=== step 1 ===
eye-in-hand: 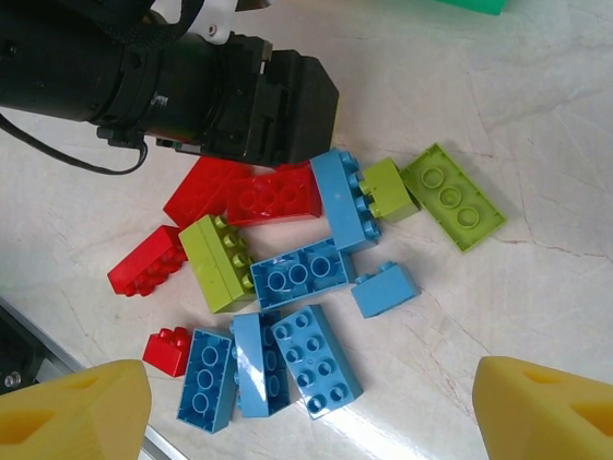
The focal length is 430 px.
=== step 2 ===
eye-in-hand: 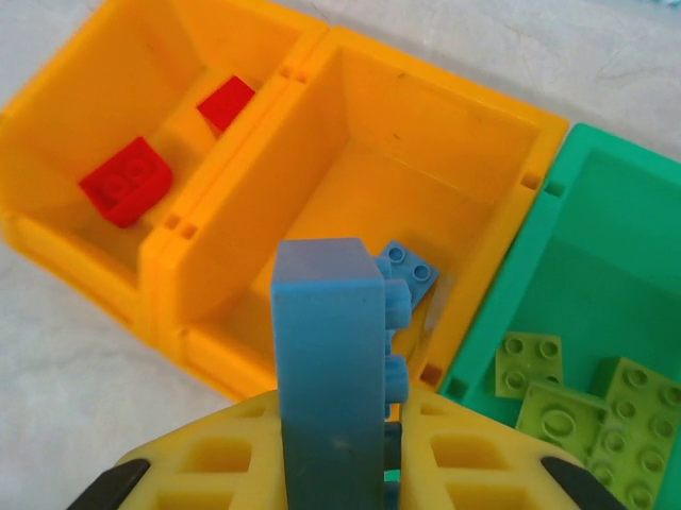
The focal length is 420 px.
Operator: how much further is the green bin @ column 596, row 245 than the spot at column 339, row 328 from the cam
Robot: around 15.1cm
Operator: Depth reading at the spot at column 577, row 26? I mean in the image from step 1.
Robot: around 25.3cm
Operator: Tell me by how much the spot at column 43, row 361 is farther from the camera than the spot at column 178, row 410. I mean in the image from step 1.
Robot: around 9.1cm
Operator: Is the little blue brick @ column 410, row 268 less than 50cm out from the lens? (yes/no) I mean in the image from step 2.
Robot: yes
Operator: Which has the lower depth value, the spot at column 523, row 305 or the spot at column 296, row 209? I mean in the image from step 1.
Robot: the spot at column 523, row 305
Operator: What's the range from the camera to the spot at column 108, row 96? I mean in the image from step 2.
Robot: around 24.1cm
